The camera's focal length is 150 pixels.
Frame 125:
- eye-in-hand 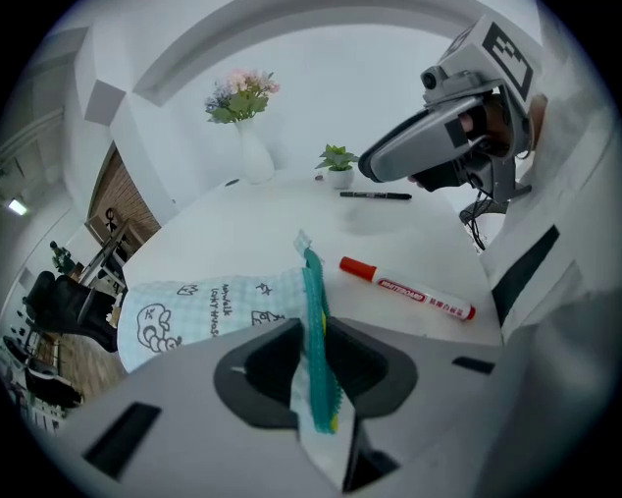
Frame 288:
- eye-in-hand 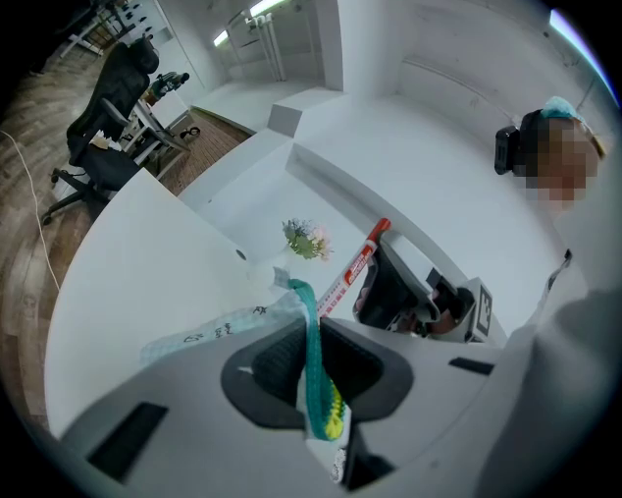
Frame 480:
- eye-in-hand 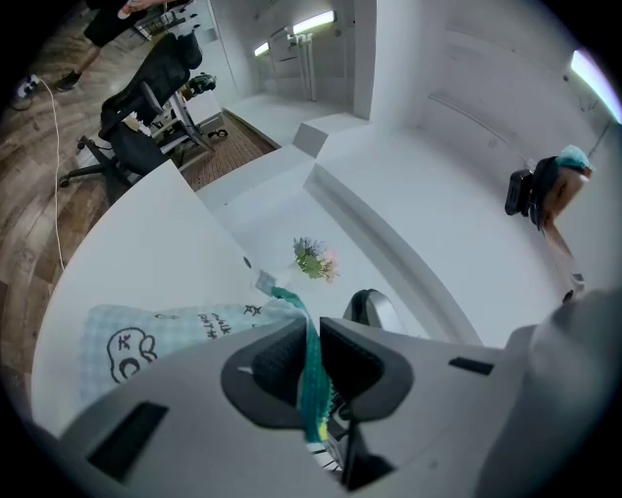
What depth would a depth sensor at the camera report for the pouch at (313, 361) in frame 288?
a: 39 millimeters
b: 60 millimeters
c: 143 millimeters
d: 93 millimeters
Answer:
d
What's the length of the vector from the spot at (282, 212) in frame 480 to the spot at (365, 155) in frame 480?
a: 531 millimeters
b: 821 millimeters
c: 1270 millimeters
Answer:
b
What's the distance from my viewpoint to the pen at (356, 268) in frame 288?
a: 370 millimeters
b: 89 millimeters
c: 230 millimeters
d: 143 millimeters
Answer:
d
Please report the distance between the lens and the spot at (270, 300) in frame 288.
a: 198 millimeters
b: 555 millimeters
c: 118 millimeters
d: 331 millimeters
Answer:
b
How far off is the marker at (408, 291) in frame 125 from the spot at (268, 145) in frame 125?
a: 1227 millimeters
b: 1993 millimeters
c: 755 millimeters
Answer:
c
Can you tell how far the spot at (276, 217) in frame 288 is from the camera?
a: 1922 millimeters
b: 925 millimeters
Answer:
b
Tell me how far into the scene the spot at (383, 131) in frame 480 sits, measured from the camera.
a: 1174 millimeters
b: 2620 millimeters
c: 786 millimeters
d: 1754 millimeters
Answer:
a
